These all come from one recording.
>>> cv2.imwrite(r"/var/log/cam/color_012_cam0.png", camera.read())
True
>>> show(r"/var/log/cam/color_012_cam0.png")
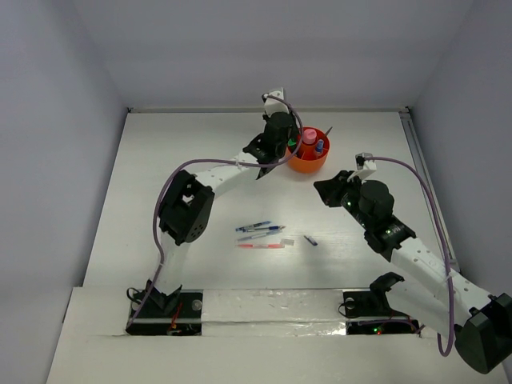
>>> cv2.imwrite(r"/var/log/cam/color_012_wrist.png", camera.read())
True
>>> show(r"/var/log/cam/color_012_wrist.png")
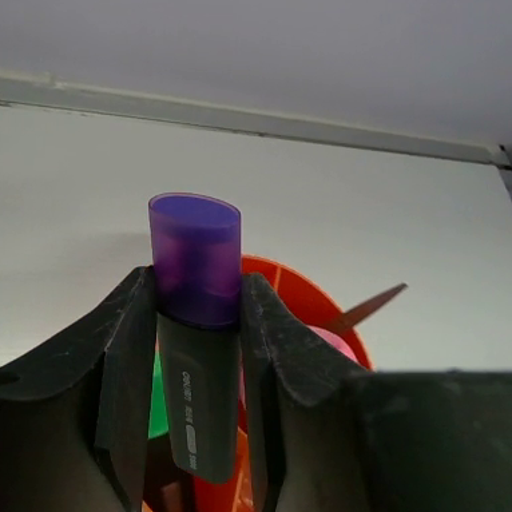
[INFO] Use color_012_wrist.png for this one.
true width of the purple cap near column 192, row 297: 0.022 m
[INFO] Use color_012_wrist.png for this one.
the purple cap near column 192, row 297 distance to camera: 0.136 m
